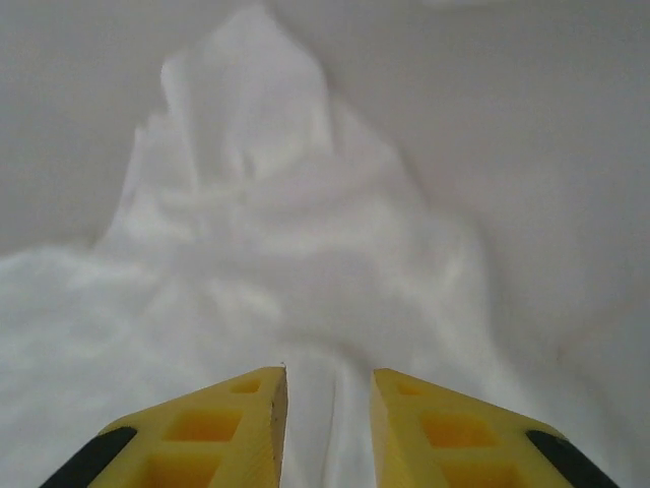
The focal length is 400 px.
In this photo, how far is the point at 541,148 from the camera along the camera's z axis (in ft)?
0.676

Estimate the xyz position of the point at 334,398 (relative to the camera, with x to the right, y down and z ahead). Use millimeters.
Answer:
(6, 85, 221)

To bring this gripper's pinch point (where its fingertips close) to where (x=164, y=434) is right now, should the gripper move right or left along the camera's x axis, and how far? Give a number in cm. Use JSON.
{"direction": "left", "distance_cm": 2.7}

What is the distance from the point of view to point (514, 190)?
208mm

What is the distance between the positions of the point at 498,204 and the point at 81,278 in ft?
0.865

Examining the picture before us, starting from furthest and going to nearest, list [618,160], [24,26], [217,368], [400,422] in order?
1. [24,26]
2. [217,368]
3. [618,160]
4. [400,422]

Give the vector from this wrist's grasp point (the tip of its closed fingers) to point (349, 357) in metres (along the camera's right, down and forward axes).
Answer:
(0.013, 0.029, 0.127)

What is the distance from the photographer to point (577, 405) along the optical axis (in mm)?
194

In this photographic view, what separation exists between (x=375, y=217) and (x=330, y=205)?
2.7cm

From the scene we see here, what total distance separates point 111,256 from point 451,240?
21.4 cm

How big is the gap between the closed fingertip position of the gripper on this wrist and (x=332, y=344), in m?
0.132

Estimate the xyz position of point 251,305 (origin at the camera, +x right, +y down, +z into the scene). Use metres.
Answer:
(-0.042, 0.036, 0.236)

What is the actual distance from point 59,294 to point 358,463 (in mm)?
222

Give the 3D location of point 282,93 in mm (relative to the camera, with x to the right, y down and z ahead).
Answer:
(-24, -92, 242)

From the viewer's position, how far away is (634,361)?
0.190 meters

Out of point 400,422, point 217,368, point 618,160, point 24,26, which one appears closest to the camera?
point 400,422

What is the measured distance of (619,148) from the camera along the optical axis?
0.198 metres

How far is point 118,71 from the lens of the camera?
27.1cm

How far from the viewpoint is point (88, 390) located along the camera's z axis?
257mm

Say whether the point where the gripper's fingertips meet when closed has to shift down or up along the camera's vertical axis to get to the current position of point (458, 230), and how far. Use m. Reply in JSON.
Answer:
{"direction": "up", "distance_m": 0.041}

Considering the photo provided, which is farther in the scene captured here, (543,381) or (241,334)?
(241,334)

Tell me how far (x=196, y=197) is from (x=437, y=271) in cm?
15.2

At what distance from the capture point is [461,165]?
215mm

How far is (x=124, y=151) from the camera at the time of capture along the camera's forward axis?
0.870 feet

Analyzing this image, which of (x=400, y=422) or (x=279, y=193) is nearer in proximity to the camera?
(x=400, y=422)

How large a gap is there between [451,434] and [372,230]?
156mm
